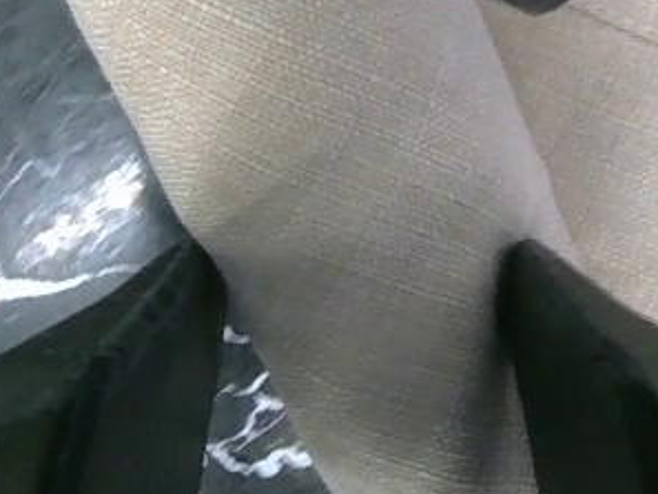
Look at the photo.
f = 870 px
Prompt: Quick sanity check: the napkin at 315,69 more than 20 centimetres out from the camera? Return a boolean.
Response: False

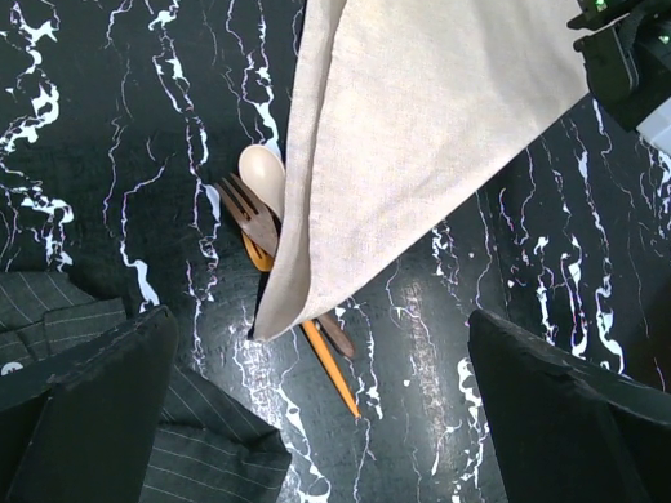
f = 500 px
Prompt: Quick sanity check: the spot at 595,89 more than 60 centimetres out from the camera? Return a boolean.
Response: False

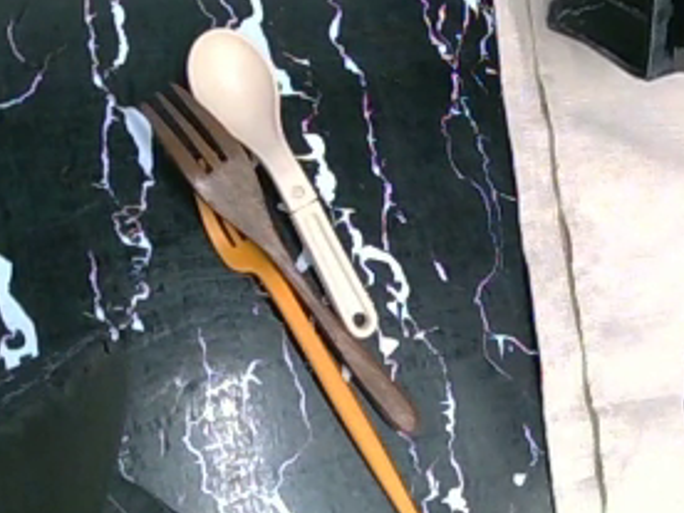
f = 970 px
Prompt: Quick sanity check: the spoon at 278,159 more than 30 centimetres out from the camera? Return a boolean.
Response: True

